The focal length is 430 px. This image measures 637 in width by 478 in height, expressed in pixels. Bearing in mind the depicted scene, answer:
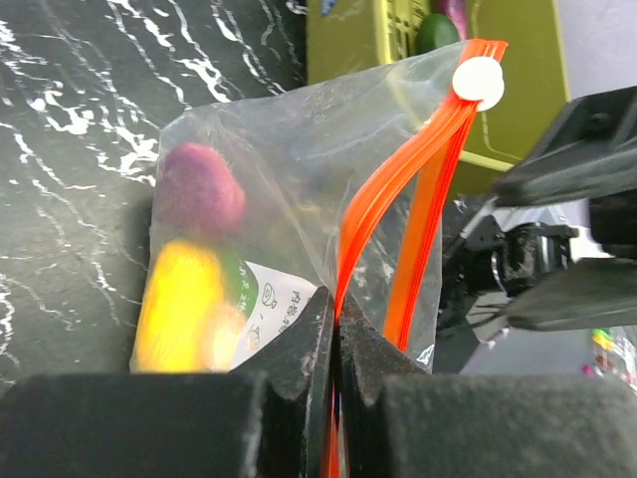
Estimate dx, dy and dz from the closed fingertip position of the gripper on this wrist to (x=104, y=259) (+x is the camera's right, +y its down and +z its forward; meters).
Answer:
(-0.178, -0.004, 0.204)

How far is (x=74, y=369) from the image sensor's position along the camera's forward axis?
1.079 feet

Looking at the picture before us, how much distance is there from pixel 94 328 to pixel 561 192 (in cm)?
34.1

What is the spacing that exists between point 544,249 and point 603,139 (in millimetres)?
350

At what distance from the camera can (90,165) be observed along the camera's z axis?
360 mm

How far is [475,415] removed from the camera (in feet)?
0.101

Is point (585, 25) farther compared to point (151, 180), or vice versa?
point (585, 25)

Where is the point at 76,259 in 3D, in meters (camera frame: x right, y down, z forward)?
(-0.188, 0.016, 0.343)

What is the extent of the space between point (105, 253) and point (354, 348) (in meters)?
0.319

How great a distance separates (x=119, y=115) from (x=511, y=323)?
366mm

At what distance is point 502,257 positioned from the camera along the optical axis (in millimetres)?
497

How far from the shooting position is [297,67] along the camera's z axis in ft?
1.603

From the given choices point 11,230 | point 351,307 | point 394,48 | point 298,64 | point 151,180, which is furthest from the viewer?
point 394,48

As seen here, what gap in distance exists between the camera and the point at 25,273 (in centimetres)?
32.4

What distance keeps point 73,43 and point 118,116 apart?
0.068 meters

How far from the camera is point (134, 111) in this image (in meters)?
0.386

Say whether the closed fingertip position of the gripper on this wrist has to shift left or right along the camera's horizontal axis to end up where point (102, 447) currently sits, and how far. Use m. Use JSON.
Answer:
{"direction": "left", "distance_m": 0.022}

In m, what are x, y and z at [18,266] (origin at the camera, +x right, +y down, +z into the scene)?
(-0.219, 0.020, 0.323)

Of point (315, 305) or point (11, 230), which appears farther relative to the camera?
point (11, 230)

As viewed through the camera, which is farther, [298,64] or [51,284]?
[298,64]

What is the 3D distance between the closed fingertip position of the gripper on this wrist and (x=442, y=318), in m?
0.421

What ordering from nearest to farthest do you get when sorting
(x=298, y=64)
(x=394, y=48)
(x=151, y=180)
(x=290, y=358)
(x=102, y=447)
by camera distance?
(x=102, y=447), (x=290, y=358), (x=151, y=180), (x=298, y=64), (x=394, y=48)

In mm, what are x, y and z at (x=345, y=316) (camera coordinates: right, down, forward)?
(7, 20, 113)

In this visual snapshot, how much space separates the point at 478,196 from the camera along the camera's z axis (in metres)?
0.625

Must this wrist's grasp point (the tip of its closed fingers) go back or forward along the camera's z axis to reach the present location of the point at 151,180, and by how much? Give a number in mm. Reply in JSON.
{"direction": "forward", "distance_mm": 235}

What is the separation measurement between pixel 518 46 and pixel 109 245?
0.516 meters

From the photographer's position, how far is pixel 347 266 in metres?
0.117
